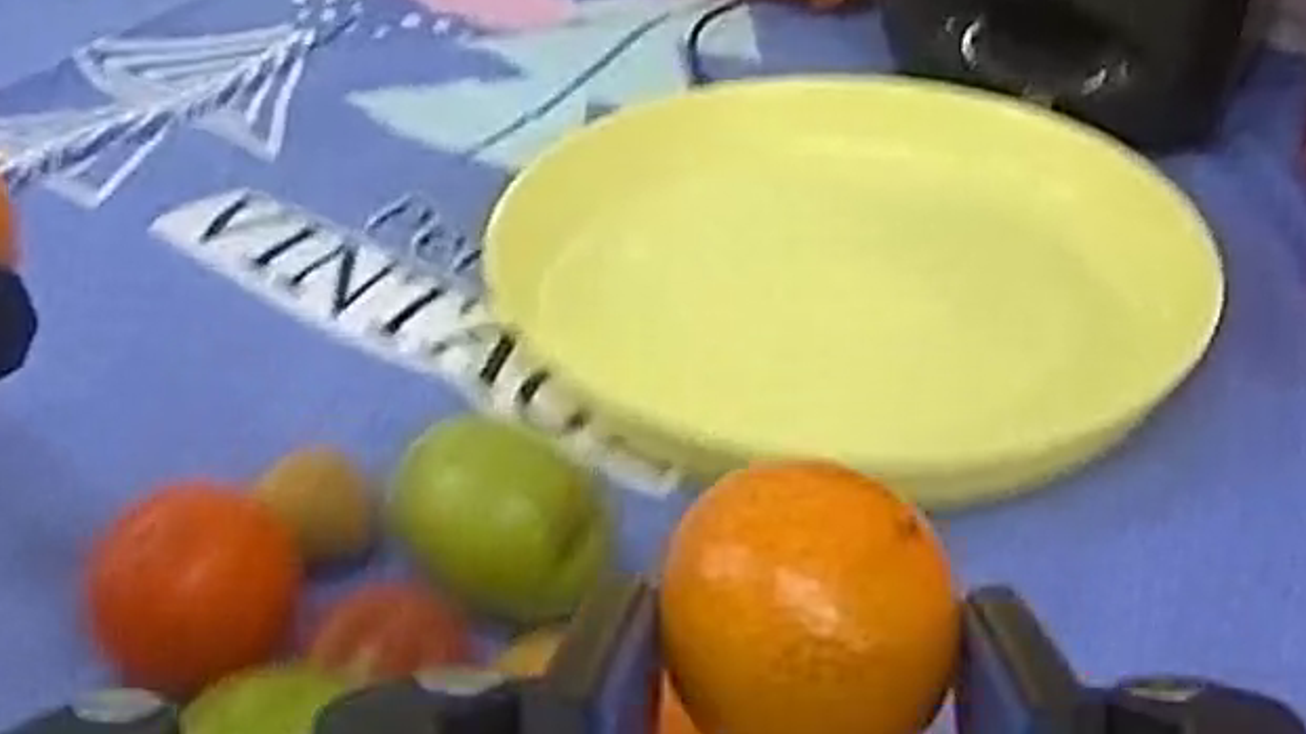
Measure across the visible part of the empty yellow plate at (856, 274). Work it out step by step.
Real size: about 18.3 cm
Edge pixels: (484, 239), (1219, 331)
Size in the image = sqrt((1219 - 484)^2 + (331 - 239)^2) = 741 px
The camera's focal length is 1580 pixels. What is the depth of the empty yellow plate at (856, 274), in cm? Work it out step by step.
Distance from the camera = focal length * real size / size in the image = 1580 * 18.3 / 741 = 39.0 cm
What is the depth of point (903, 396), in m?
0.370
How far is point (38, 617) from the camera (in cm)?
27.4
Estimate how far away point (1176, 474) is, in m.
0.348
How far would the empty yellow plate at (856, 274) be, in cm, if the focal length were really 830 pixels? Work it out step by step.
Distance from the camera = focal length * real size / size in the image = 830 * 18.3 / 741 = 20.5 cm
